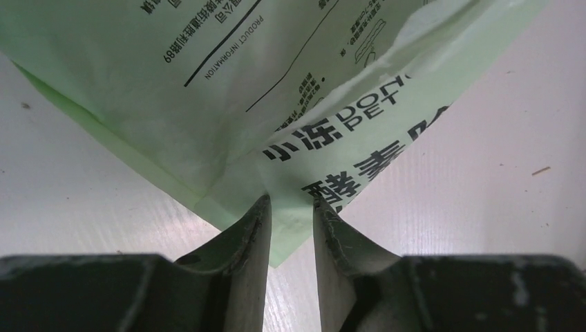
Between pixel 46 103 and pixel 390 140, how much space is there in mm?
152

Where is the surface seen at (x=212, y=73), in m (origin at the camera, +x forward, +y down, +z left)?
(0.132, -0.042, 0.037)

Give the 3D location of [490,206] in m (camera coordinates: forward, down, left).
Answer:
(0.212, 0.028, -0.141)

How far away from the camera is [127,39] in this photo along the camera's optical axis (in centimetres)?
12.0

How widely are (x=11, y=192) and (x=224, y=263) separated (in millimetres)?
124

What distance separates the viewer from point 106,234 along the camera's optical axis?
0.147 meters

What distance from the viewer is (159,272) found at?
3.4 cm

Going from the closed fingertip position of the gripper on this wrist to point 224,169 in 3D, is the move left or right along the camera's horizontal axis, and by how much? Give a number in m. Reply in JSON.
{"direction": "left", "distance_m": 0.034}

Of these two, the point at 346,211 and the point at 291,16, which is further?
the point at 346,211

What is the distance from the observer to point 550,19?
0.172 m

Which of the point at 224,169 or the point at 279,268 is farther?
the point at 279,268

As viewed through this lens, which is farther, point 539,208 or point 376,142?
point 539,208

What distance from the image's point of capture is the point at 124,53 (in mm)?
121

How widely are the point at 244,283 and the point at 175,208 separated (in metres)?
0.097

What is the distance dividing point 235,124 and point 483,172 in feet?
0.548

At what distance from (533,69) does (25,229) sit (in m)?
0.290

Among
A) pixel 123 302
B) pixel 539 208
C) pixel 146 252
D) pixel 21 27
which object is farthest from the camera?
pixel 539 208

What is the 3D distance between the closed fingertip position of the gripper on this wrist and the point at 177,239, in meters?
0.065

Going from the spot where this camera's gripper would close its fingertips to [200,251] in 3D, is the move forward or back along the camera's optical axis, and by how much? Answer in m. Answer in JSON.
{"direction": "back", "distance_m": 0.068}

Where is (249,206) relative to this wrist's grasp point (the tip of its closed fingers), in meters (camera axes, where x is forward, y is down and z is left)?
(0.005, 0.003, 0.022)

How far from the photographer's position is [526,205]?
0.727 ft

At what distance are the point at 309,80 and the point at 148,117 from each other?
0.077 metres

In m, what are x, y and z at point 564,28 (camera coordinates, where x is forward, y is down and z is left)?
(0.177, -0.083, -0.162)

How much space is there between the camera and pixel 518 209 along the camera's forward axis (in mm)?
221

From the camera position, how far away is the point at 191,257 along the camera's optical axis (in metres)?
0.075

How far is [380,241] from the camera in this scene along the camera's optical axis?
0.642ft

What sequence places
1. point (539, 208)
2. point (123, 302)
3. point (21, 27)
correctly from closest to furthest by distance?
1. point (123, 302)
2. point (21, 27)
3. point (539, 208)
